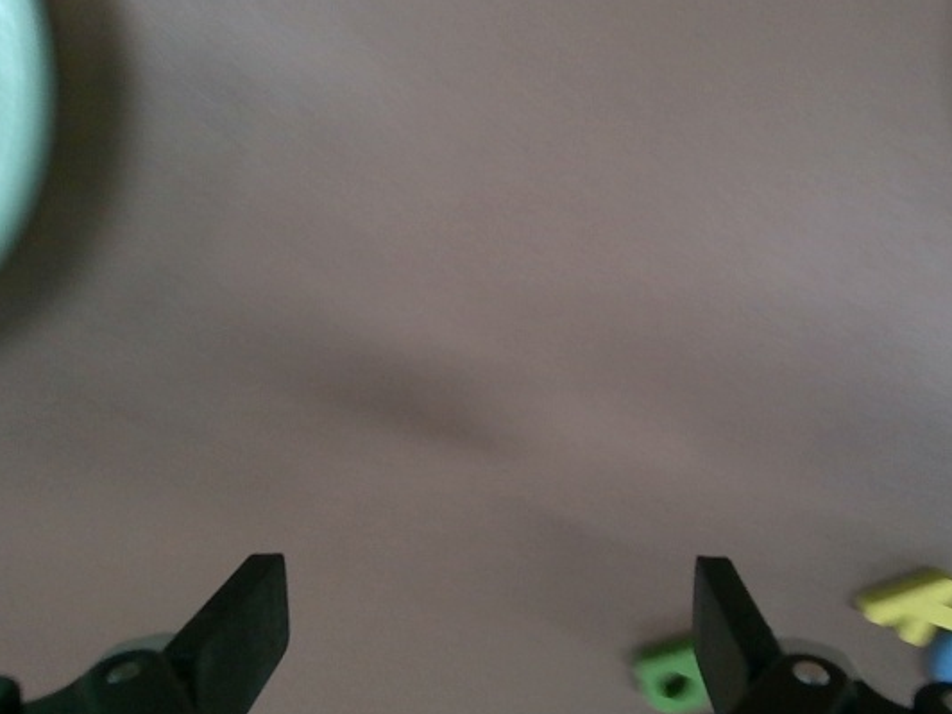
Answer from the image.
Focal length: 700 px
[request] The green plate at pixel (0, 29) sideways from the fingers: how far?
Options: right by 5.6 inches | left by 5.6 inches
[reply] left by 5.6 inches
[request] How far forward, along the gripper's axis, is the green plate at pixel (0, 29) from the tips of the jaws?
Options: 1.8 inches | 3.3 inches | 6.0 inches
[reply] 1.8 inches
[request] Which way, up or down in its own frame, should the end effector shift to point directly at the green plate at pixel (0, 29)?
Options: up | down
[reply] up
